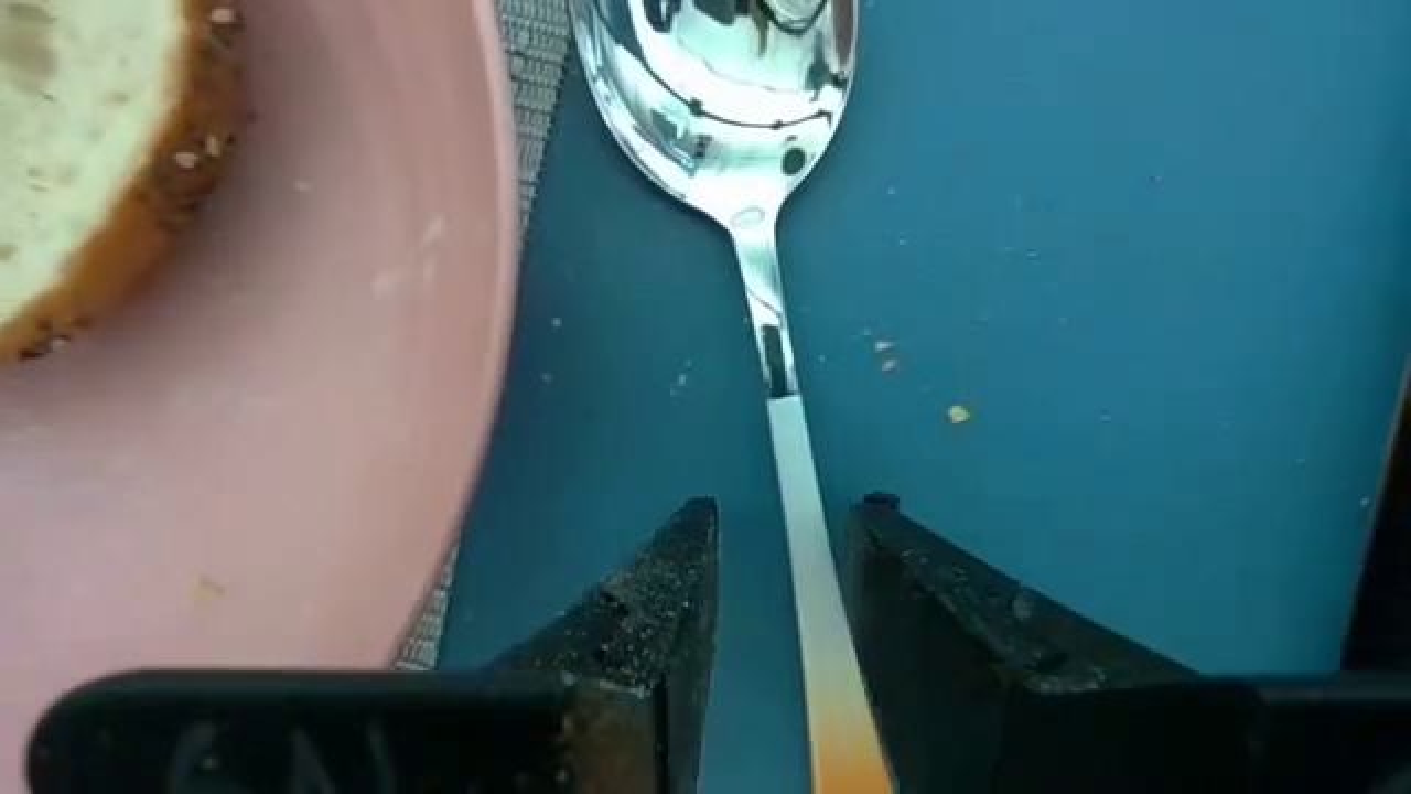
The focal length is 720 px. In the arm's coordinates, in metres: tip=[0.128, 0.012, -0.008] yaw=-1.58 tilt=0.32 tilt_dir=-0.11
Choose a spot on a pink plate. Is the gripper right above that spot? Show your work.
Pink plate: pixel (267, 442)
Going straight down, the gripper lands at: (773, 514)
Gap right in the picture ≈ -0.073 m
Gap up in the picture ≈ 0.012 m
Picture right, in the arm's axes = (cos(yaw), sin(yaw)) = (cos(-1.58), sin(-1.58)) = (-0.009, -1.000)
Picture up, in the arm's axes = (-sin(yaw), cos(yaw)) = (1.000, -0.009)
Move = gap right * picture right + gap up * picture up = -0.073 * (-0.009, -1.000) + 0.012 * (1.000, -0.009) = (0.013, 0.073) m
Target = tip + move = (0.128, 0.012) + (0.013, 0.073) = (0.141, 0.085) m
Length of the move = sqrt(0.013^2 + 0.073^2) = 0.074 m
Lined up (within 0.02 m)? 0.074 >= 0.02, so no
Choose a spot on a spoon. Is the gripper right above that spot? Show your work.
Spoon: pixel (750, 199)
Going straight down, the gripper lands at: (773, 514)
Gap right in the picture ≈ -0.005 m
Gap up in the picture ≈ 0.049 m
Picture right, in the arm's axes = (cos(yaw), sin(yaw)) = (cos(-1.58), sin(-1.58)) = (-0.009, -1.000)
Picture up, in the arm's axes = (-sin(yaw), cos(yaw)) = (1.000, -0.009)
Move = gap right * picture right + gap up * picture up = -0.005 * (-0.009, -1.000) + 0.049 * (1.000, -0.009) = (0.049, 0.005) m
Target = tip + move = (0.128, 0.012) + (0.049, 0.005) = (0.177, 0.017) m
Length of the move = sqrt(0.049^2 + 0.005^2) = 0.049 m
Lined up (within 0.02 m)? 0.049 >= 0.02, so no
